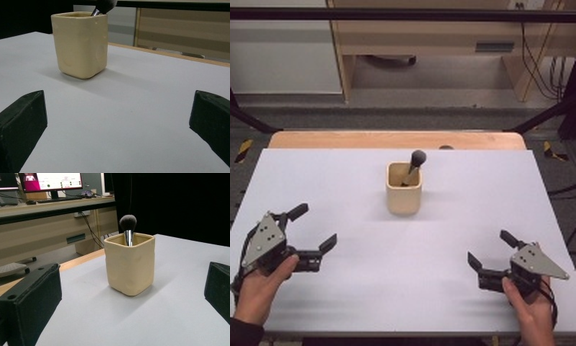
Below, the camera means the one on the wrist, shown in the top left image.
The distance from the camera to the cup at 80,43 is 0.256m.
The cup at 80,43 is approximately 0.098m in width.
